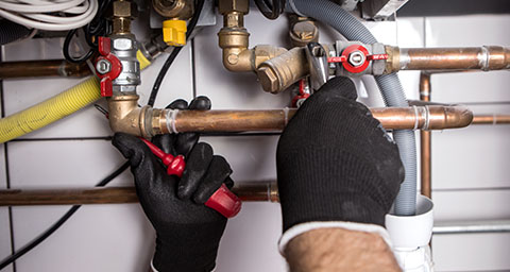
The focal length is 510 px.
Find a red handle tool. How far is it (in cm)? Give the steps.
Position in the image: (215, 200)
Endpoints: (140, 138), (238, 213)
Apparent size = sqrt((238 - 140)**2 + (213 - 138)**2) = 123 px
Real size ~ 13.9 cm
Depth = focal length * real size / apparent size = 510 * 13.9 / 123 = 57.6 cm
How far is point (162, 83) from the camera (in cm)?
66.1
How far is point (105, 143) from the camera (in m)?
0.68
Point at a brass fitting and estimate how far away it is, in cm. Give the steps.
Position in the image: (283, 70)
Endpoints: (261, 84), (305, 56)
Apparent size = sqrt((305 - 261)**2 + (84 - 56)**2) = 52 px
Real size ~ 5.0 cm
Depth = focal length * real size / apparent size = 510 * 5.0 / 52 = 49.0 cm
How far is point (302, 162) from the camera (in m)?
0.46
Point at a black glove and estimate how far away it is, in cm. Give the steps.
Position in the image: (336, 160)
Endpoints: (332, 79), (340, 220)
Apparent size = sqrt((340 - 332)**2 + (220 - 79)**2) = 141 px
Real size ~ 12.7 cm
Depth = focal length * real size / apparent size = 510 * 12.7 / 141 = 45.9 cm
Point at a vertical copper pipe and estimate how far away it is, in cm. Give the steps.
Position in the image: (425, 140)
Endpoints: (424, 72), (427, 197)
Apparent size = sqrt((427 - 424)**2 + (197 - 72)**2) = 125 px
Real size ~ 16.1 cm
Depth = focal length * real size / apparent size = 510 * 16.1 / 125 = 65.7 cm
